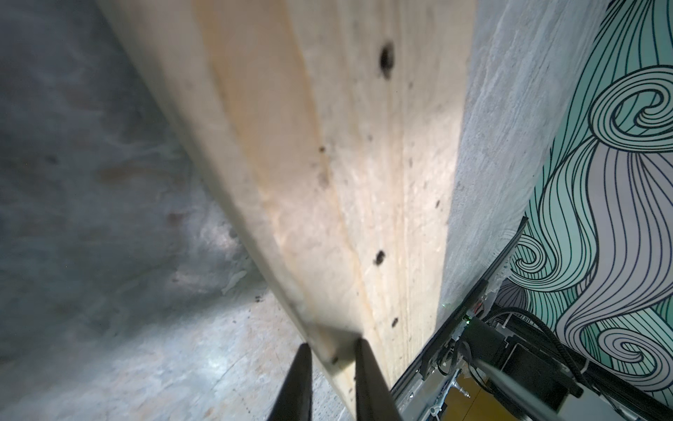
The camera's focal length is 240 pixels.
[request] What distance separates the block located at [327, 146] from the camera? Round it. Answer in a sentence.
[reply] The camera is 2 inches from the block located at [327, 146].
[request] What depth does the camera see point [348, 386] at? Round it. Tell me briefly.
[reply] About 4 inches.
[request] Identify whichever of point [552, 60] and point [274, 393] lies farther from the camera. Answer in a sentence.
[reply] The more distant is point [552, 60].
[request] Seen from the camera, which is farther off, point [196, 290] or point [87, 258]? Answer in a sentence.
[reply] The more distant is point [196, 290].
